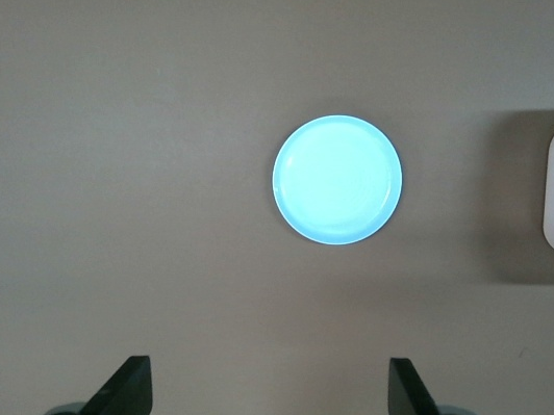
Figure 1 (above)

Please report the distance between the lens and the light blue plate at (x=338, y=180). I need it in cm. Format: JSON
{"result_cm": 59.4}
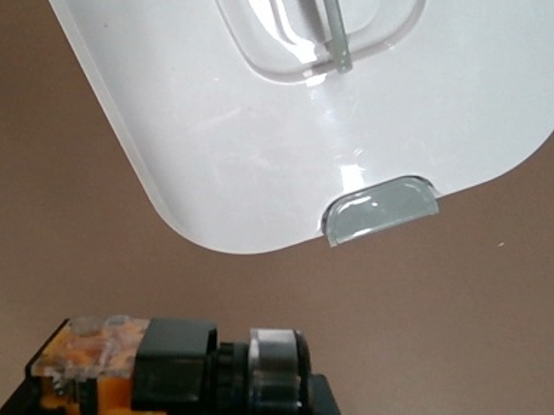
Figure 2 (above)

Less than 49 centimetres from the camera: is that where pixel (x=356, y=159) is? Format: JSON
{"result": true}
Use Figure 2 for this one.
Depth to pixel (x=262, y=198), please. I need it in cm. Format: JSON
{"result_cm": 30.7}
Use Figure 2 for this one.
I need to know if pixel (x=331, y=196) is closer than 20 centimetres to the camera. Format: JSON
{"result": false}
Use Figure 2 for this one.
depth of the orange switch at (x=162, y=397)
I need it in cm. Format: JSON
{"result_cm": 12.4}
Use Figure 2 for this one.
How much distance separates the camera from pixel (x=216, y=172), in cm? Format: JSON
{"result_cm": 29.5}
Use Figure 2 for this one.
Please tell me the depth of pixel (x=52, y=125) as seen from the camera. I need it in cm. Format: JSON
{"result_cm": 41.9}
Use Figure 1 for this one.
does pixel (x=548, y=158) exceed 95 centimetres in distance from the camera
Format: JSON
{"result": false}
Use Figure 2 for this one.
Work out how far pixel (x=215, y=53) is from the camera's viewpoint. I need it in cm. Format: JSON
{"result_cm": 26.2}
